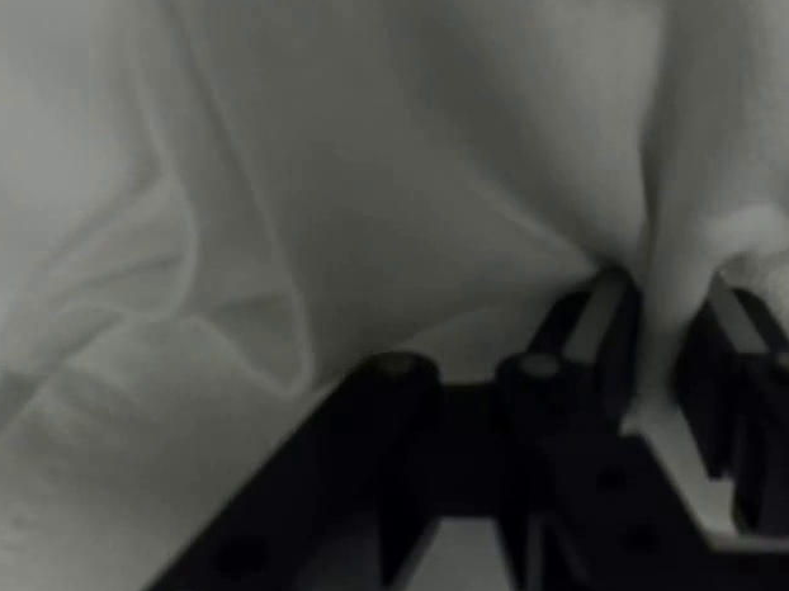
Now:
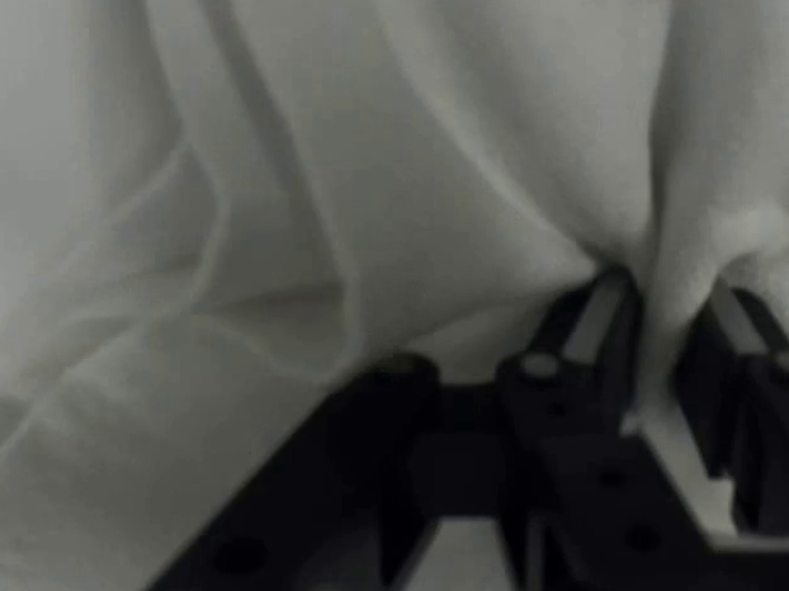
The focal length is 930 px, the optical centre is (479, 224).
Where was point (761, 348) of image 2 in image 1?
on the gripper
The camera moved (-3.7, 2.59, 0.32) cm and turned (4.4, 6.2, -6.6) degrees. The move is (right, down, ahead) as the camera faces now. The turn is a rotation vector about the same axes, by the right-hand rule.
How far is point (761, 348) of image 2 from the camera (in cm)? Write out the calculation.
Same point in image 1: it moves with the camera, so can't triangulate
Depth ~ 13.0 cm
